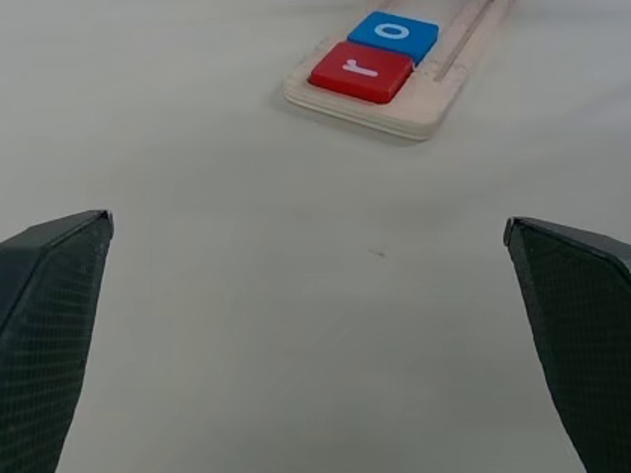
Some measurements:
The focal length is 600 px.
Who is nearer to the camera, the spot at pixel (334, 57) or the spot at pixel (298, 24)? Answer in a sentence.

The spot at pixel (334, 57) sits closer.

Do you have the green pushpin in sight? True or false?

False

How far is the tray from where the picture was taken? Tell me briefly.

Maybe 10.0 inches.

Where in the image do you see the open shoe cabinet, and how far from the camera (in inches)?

No open shoe cabinet in view, so I can't say.

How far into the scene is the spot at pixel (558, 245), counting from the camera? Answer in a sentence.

The depth is 3.5 inches.

